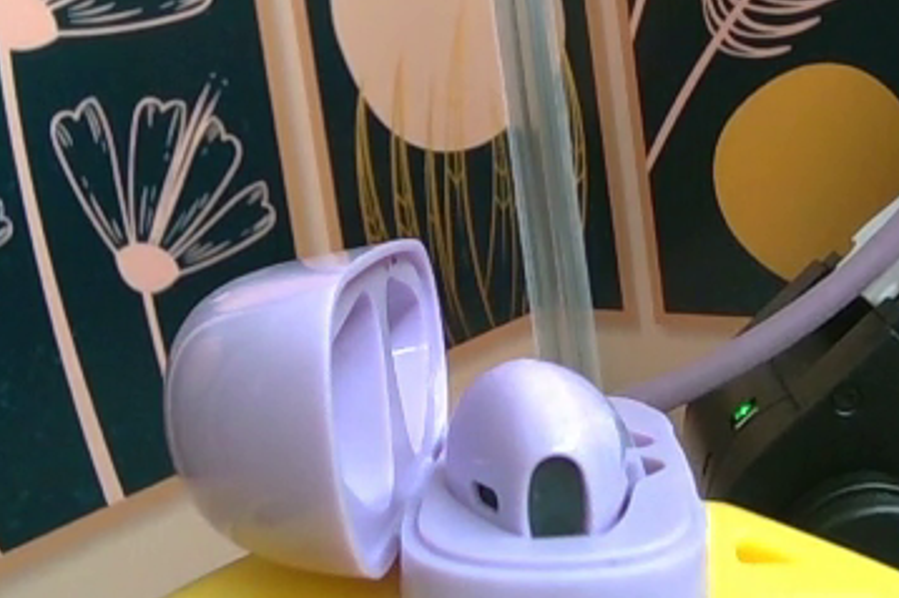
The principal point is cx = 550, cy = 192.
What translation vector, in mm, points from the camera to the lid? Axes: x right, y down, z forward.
(-16, 13, 66)
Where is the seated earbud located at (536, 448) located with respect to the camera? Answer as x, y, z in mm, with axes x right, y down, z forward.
(-1, 17, 65)
